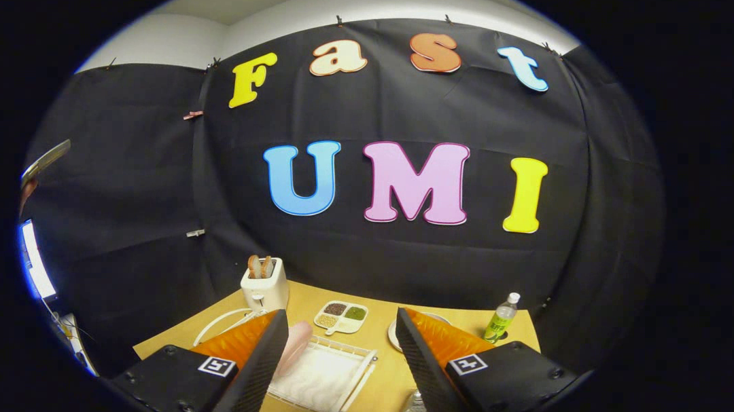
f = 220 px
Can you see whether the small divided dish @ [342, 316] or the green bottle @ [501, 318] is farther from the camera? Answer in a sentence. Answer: The small divided dish is the more distant one.
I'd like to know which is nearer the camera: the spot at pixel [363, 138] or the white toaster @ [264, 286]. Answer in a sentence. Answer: The white toaster @ [264, 286] is nearer.
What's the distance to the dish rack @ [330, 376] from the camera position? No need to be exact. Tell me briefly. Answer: Looks like 38 cm.
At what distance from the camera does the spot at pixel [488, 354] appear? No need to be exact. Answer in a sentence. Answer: It's 7 cm away.
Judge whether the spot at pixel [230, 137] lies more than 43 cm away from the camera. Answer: Yes.
